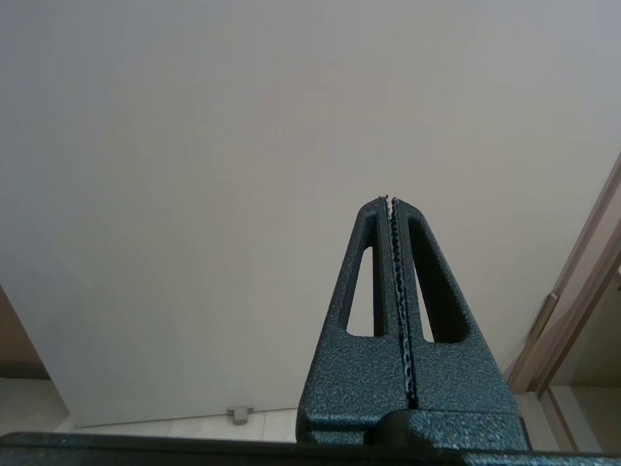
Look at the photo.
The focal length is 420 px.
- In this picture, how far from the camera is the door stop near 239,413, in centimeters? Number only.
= 86.1
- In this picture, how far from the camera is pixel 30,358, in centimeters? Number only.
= 102.7
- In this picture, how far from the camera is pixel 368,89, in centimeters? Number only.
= 46.3
